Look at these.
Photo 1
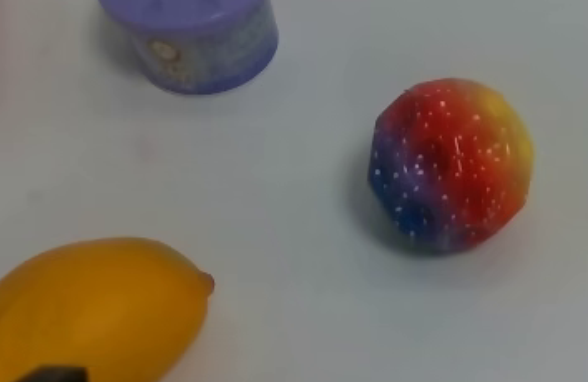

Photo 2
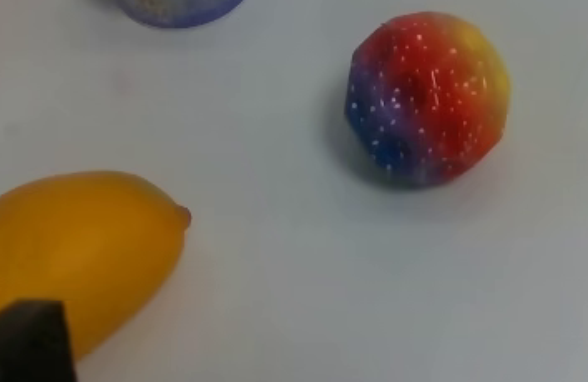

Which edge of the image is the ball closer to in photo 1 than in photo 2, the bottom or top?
bottom
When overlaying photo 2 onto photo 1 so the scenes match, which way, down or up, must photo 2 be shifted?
down
